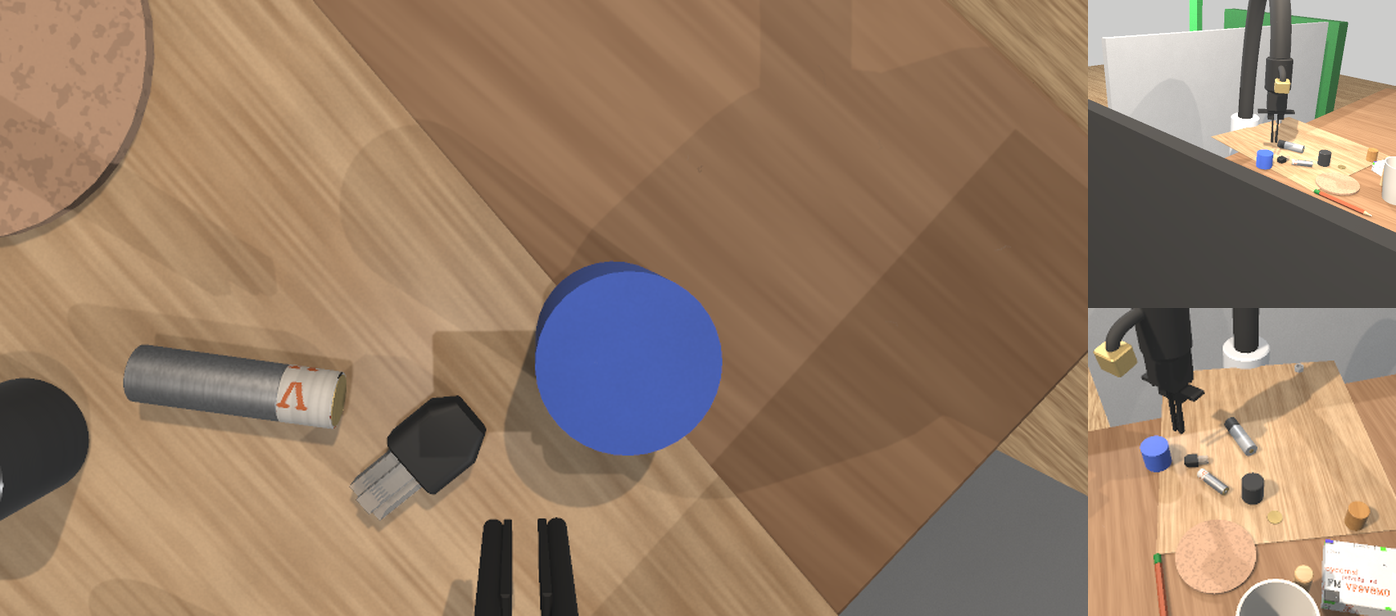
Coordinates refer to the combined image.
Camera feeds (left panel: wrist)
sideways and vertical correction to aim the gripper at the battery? Left: 2.7 inches, then up: 0.8 inches
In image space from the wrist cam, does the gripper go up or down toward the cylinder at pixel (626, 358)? Up
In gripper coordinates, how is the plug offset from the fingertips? Left: 1.0 inches, then up: 0.1 inches, then forward: 1.5 inches
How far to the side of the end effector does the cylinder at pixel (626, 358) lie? Right: 0.8 inches
